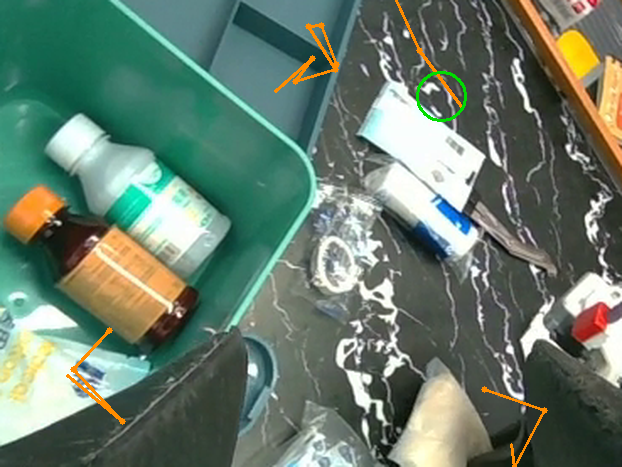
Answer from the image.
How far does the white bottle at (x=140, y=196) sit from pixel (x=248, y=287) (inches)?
3.8

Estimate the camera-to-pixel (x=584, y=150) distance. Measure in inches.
23.8

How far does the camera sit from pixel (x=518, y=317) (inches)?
20.4

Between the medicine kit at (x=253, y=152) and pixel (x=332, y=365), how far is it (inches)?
6.6

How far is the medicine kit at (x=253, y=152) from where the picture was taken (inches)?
13.1

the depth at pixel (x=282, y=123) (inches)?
18.2

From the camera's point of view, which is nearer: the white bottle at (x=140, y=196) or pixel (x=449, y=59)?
white bottle at (x=140, y=196)

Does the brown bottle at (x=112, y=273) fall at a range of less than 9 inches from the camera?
nope

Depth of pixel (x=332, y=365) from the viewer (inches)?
17.2

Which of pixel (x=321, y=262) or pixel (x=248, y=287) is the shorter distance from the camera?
pixel (x=248, y=287)

